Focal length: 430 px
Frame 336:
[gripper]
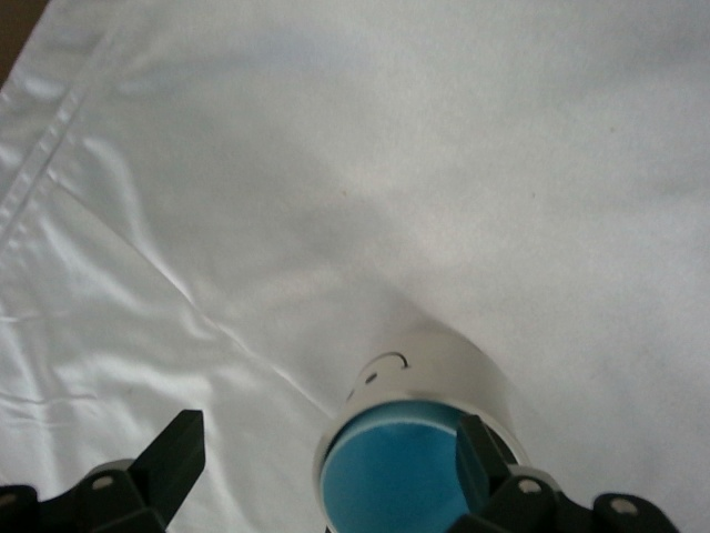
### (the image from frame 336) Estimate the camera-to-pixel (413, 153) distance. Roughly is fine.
9 in

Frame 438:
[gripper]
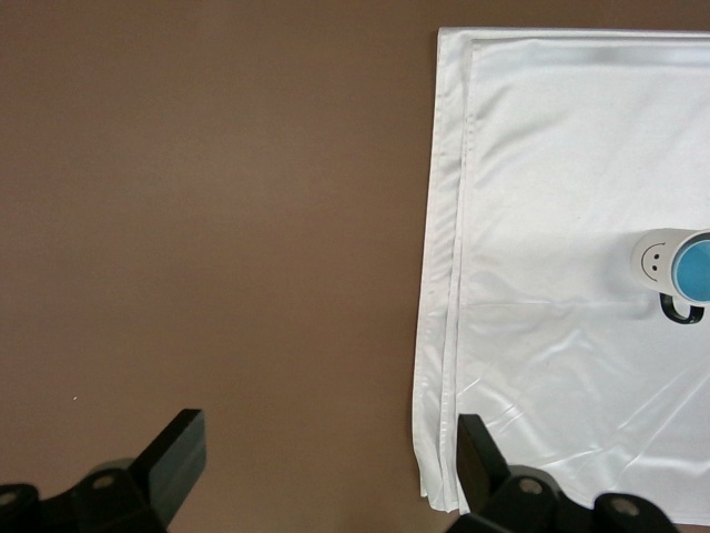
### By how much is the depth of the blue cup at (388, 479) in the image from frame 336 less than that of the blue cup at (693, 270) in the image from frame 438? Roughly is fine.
12 in

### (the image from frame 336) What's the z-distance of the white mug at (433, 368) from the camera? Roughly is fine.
8 in

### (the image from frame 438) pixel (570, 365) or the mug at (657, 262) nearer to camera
the mug at (657, 262)

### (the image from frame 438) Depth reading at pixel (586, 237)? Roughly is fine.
24 in

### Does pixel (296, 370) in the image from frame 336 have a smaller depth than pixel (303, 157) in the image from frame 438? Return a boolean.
true

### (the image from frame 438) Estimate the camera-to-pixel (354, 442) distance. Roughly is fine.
26 in

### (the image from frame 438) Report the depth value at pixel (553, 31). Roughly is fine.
22 in

